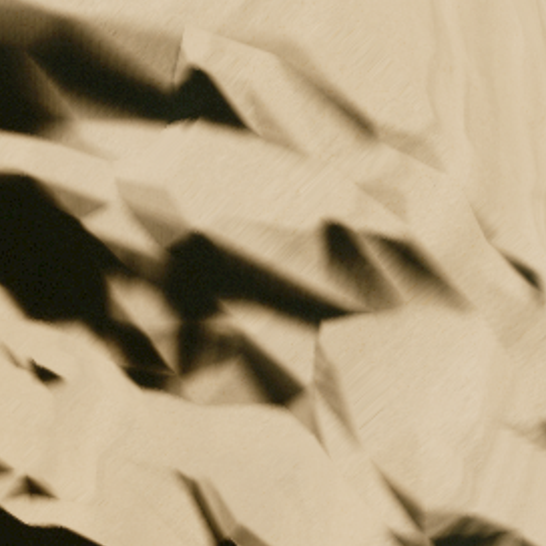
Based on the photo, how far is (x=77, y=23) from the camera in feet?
23.3

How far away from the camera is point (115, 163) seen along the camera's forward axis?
24.4 ft

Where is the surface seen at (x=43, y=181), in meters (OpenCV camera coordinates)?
(-2.63, -0.99, 7.35)

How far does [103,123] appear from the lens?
7464 mm

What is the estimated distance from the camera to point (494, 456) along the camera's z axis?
7378 millimetres

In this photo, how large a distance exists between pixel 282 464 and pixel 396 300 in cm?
213

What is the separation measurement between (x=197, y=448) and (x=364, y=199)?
3.24 meters

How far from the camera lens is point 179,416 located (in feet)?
24.7

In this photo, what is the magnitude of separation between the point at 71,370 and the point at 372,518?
396 centimetres

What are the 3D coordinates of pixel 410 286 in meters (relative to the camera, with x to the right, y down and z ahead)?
(1.38, 0.21, 7.11)

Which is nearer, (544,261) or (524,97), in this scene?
(544,261)

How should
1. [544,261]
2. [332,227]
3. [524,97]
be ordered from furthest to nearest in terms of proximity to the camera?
[524,97] > [544,261] > [332,227]

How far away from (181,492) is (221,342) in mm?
1844

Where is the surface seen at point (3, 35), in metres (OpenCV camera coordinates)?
(-2.88, -2.43, 7.08)

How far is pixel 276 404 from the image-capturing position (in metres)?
7.50

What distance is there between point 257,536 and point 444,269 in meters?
3.42

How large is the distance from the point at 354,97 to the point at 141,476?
466 cm

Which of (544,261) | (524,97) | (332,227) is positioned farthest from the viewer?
(524,97)

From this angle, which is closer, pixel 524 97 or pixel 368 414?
pixel 368 414

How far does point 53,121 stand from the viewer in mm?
7430

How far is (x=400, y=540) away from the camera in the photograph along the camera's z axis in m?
7.21

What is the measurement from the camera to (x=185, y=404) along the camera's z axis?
7627 mm
